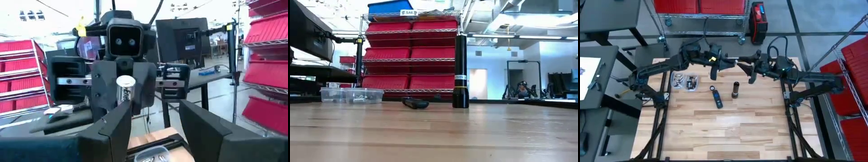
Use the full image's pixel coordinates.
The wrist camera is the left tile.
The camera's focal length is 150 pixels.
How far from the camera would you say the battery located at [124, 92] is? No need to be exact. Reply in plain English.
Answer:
Somewhere near 128 mm.
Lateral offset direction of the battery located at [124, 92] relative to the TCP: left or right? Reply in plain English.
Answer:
Left!
